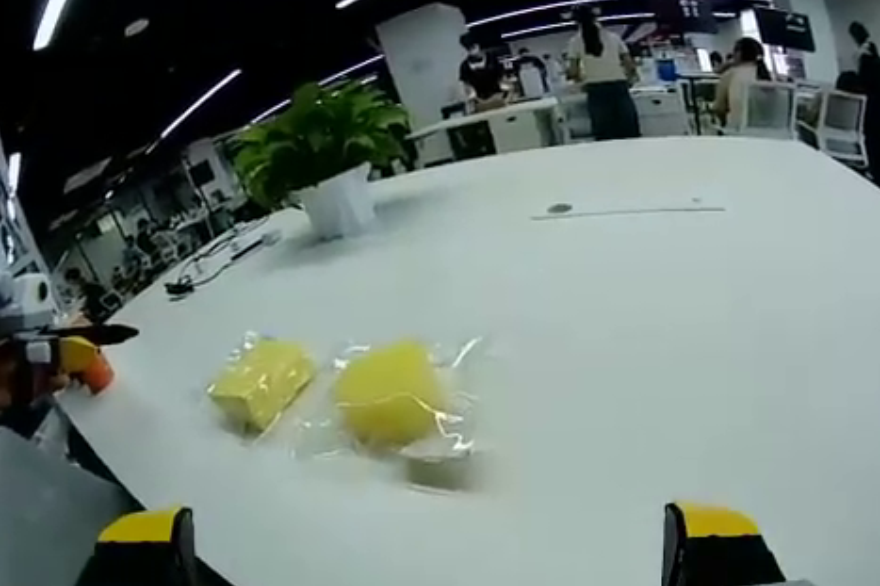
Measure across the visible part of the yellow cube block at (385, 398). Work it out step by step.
Real size ≈ 7.2 cm
Edge pixels: (345, 417), (438, 375)
Size in the image = √((438 − 345)² + (417 − 375)²) = 102 px
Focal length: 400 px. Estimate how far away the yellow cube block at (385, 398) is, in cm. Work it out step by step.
Depth = focal length × real size ÷ size in the image = 400 × 7.2 ÷ 102 = 28.2 cm
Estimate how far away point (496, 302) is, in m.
0.397
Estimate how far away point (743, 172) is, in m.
0.527
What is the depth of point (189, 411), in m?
0.408
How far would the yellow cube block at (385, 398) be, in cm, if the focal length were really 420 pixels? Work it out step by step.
Depth = focal length × real size ÷ size in the image = 420 × 7.2 ÷ 102 = 29.6 cm
